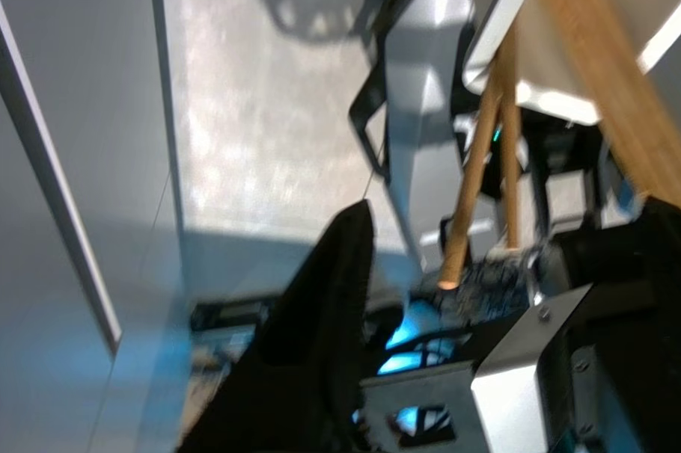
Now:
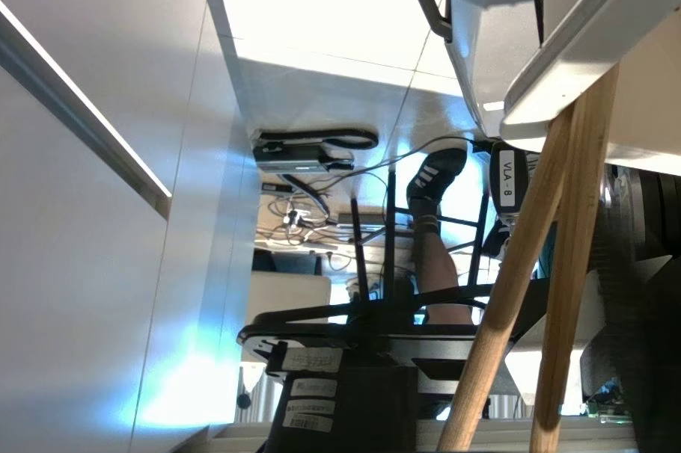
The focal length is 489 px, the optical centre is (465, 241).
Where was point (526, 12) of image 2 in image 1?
[449, 155]
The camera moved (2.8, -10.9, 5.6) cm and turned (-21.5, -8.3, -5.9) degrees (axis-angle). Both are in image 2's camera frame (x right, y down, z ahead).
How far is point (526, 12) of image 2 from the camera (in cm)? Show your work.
Match in image 1: (449, 155)
Lens distortion: small
With the camera's turn undone = (449, 155) rotated by (21.5, 8.3, 5.9) degrees = (545, -57)
Disparity in y = -57 − 12 = -69 px
Pixels from centre = -57 − 241 = -298 px
Depth = (focal length × move down − pixels from centre × move ahead) / disparity = (489 × (-10.9) − (-298) × 5.6) / (-69) = (-5330.1 − (-1668.8)) / (-69) = -3661.3 / (-69) = 53.1 cm
